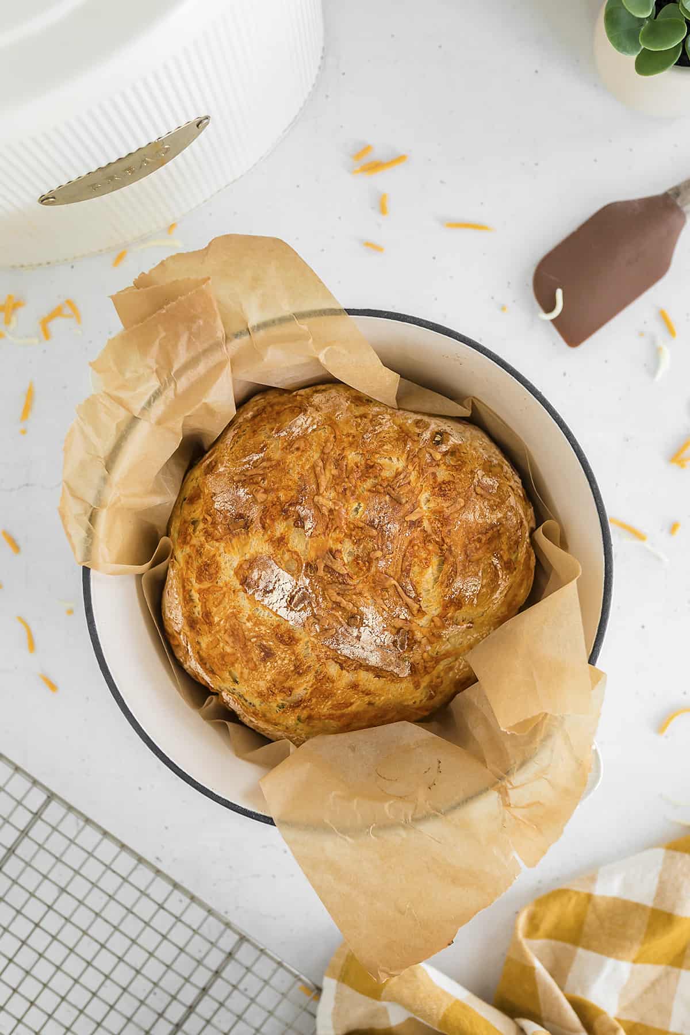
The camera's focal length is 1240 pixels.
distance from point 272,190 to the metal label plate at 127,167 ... 0.14m
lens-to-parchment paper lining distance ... 0.60m
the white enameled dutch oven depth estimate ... 0.62m
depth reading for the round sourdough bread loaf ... 0.61m
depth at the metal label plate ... 0.58m
